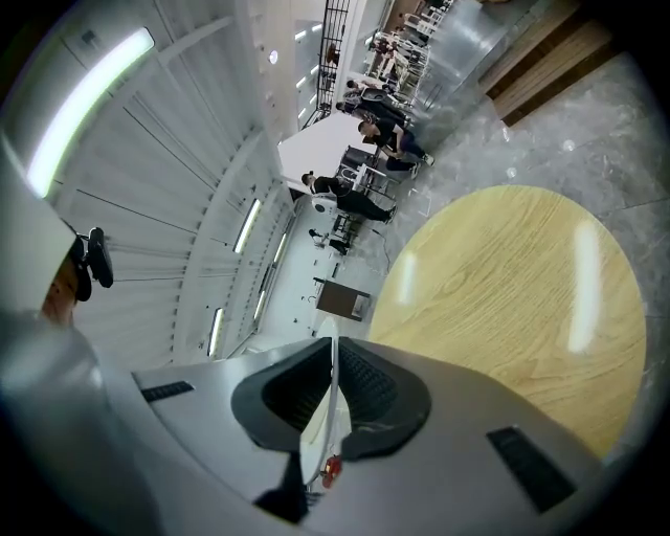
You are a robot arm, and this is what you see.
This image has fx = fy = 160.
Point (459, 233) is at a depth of 26.3 cm.
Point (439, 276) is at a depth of 29.0 cm.
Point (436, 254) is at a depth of 31.6 cm.
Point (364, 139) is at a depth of 270.3 cm.
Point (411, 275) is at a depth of 38.5 cm.
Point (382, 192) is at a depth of 274.7 cm.
